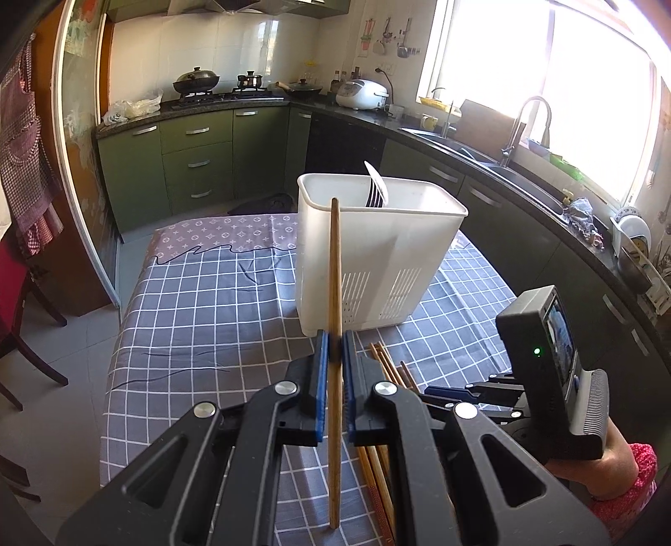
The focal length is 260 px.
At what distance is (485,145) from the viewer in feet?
3.442

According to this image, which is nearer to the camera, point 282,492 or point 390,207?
point 282,492

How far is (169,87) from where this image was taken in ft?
3.997

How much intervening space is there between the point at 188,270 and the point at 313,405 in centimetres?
31.5

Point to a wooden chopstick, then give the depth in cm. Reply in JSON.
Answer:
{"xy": [334, 269], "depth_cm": 13.6}

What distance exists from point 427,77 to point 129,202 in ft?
6.751

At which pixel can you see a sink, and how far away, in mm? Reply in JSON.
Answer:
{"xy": [482, 156], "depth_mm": 1029}

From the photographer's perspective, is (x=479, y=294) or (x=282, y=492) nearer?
(x=282, y=492)

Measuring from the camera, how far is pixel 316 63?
166.1cm

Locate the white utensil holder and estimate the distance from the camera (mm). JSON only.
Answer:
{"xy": [420, 252], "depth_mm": 218}

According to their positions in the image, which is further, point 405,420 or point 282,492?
point 282,492

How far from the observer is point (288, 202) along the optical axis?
190.2cm

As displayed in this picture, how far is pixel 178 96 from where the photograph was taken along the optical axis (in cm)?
131.1

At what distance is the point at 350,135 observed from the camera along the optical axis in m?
1.159

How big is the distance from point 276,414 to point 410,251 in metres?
0.178

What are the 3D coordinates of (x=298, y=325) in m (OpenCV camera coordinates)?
(-0.039, 0.057, 0.284)

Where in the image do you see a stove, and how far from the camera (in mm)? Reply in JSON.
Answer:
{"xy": [227, 95], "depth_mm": 1400}

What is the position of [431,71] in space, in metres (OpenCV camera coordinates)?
(0.630, -1.306, 1.185)

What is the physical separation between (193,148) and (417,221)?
161.2 centimetres

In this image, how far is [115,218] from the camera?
119.5cm

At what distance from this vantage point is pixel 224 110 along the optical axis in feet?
4.064
